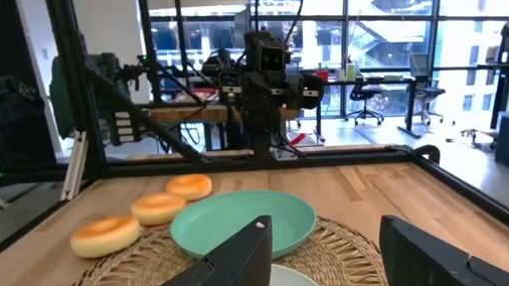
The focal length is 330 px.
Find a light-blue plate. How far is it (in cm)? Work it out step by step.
Position in the image: (219, 215)
Edge pixels: (173, 222), (314, 225)
Size in pixels = √((314 - 173)² + (225 - 222)²) = 141 px
Real size ≈ 19.8 cm
Distance = focal length · real size / size in pixels = 330 · 19.8 / 141 = 46.3 cm
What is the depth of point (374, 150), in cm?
83.8
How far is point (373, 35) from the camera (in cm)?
423.9
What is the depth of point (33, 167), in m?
0.699
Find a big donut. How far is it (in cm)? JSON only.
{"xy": [113, 233], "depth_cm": 42.3}
